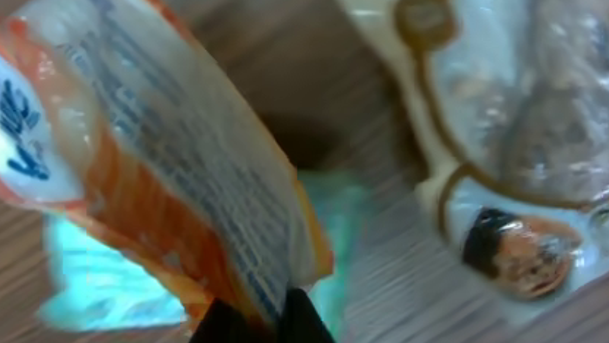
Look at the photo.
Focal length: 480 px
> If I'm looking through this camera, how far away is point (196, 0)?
6.7 in
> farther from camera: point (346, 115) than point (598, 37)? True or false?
true
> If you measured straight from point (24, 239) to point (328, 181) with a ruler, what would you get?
5.3 in
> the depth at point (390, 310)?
8.6 in
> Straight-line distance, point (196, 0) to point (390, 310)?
6.1 in
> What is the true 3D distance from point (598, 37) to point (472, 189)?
2.5 in
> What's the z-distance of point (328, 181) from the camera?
7.6 in
